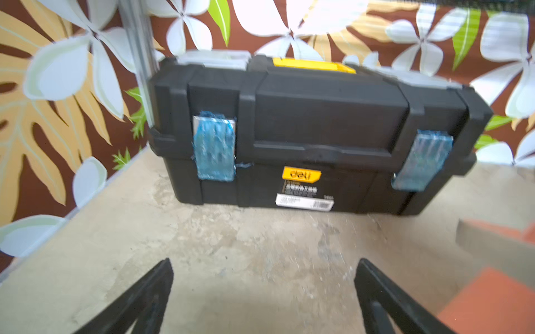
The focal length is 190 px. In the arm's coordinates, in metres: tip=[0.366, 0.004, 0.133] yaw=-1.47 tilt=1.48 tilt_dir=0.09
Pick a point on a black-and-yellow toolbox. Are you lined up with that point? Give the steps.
Black-and-yellow toolbox: at (320, 136)
Where the gripper would land if lowered vertically: below the image
Gap right in the image ≈ 0.064 m
Gap up in the image ≈ 0.147 m
Image right, in the arm's axes = (cos(yaw), sin(yaw)) = (cos(-1.47), sin(-1.47)) = (0.101, -0.995)
Image up, in the arm's axes = (-sin(yaw), cos(yaw)) = (0.995, 0.101)
Move = gap right × image right + gap up × image up = 0.064 × (0.101, -0.995) + 0.147 × (0.995, 0.101) = (0.153, -0.049) m
Goal = tip + move = (0.366, 0.004) + (0.153, -0.049) = (0.519, -0.045) m
Length of the move = √(0.153² + (-0.049)²) = 0.161 m
Lined up (within 0.02 m)? 0.161 ≥ 0.02, so no
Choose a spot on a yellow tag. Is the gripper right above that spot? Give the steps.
Yellow tag: at (296, 174)
Where the gripper would land if lowered vertically: below the image
Gap right in the image ≈ 0.045 m
Gap up in the image ≈ 0.149 m
Image right, in the arm's axes = (cos(yaw), sin(yaw)) = (cos(-1.47), sin(-1.47)) = (0.101, -0.995)
Image up, in the arm's axes = (-sin(yaw), cos(yaw)) = (0.995, 0.101)
Move = gap right × image right + gap up × image up = 0.045 × (0.101, -0.995) + 0.149 × (0.995, 0.101) = (0.153, -0.030) m
Goal = tip + move = (0.366, 0.004) + (0.153, -0.030) = (0.519, -0.026) m
Length of the move = √(0.153² + (-0.030)²) = 0.156 m
Lined up (within 0.02 m)? 0.156 ≥ 0.02, so no
